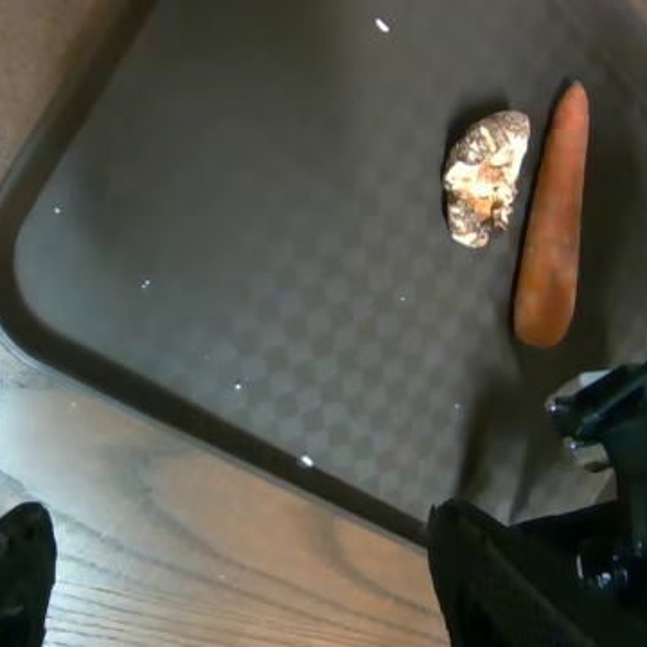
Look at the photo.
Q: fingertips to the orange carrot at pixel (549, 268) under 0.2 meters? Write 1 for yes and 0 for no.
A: 0
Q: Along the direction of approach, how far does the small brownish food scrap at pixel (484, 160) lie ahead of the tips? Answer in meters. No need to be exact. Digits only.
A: 0.22
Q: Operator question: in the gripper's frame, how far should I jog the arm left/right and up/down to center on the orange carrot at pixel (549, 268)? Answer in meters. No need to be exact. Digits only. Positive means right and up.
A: [0.17, -0.04]
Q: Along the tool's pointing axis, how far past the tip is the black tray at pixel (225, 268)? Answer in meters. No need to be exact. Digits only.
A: 0.18
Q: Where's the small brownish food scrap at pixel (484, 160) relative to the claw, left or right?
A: right
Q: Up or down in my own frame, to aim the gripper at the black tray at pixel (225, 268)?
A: down
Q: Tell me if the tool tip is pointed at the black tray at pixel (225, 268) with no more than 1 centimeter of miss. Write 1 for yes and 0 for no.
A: 0
